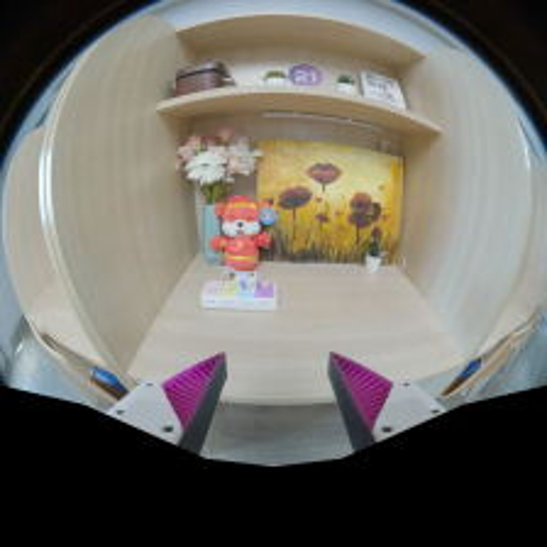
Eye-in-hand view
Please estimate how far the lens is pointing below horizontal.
31°
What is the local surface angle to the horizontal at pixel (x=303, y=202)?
78°
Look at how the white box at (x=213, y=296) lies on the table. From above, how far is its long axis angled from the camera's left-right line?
1°
